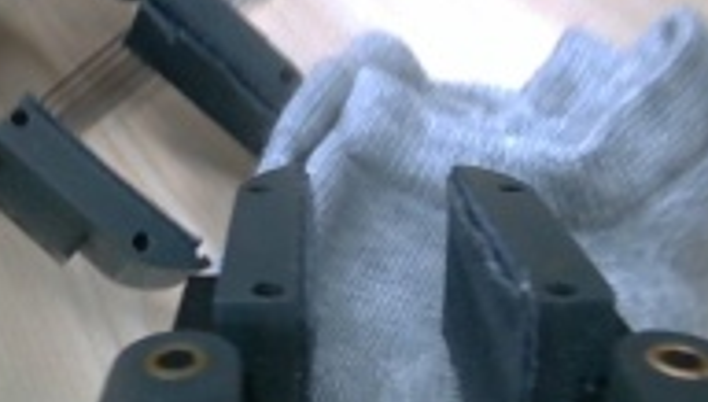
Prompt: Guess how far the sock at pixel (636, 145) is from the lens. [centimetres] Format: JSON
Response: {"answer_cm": 11.2}

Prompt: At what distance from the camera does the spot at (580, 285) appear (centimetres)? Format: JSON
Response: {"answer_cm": 7.3}

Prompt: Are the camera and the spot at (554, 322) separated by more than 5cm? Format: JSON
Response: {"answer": true}

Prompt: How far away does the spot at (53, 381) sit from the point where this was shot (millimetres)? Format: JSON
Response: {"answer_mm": 164}

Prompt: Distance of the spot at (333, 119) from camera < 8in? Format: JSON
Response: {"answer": true}

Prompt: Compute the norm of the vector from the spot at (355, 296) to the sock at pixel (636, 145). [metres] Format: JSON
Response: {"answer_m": 0.044}

